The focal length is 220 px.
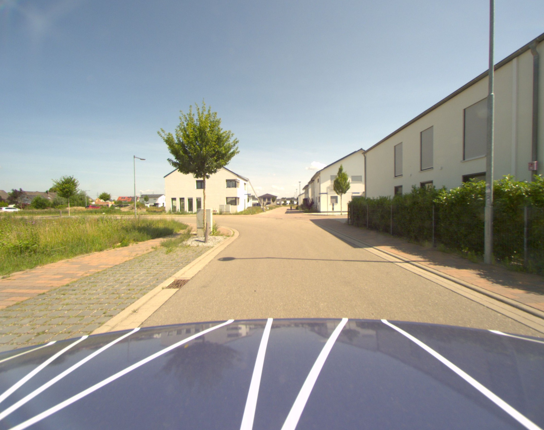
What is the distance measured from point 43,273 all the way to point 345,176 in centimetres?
2740

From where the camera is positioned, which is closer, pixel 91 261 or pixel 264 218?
pixel 91 261

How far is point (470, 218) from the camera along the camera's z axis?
5.86 meters

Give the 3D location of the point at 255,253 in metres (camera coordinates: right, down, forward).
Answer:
(-0.56, 1.35, 7.79)

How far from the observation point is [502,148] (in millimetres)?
7324

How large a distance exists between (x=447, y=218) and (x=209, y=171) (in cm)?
875

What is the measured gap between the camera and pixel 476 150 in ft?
27.7

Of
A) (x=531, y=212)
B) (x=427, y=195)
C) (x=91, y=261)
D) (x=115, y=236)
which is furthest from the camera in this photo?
(x=115, y=236)

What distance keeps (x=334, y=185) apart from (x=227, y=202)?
16778 millimetres

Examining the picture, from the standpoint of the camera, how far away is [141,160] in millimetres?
22192

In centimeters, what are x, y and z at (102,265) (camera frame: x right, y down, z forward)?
(-482, 141, 629)

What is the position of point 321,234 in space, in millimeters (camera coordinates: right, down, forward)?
(2701, 1032, 12110)

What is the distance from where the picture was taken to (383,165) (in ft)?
53.6

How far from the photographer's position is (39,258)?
6.12 m

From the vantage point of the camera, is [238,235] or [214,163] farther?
[238,235]

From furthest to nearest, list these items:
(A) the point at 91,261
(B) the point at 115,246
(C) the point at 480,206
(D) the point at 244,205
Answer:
(D) the point at 244,205
(B) the point at 115,246
(A) the point at 91,261
(C) the point at 480,206

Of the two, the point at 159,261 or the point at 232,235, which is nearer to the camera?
the point at 159,261

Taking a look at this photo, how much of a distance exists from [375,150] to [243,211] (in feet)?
76.6

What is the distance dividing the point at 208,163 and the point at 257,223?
1097cm

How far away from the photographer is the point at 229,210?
31178mm

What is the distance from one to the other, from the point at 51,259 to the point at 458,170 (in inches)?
579

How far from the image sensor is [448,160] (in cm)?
979

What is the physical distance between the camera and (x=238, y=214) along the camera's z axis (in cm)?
3104
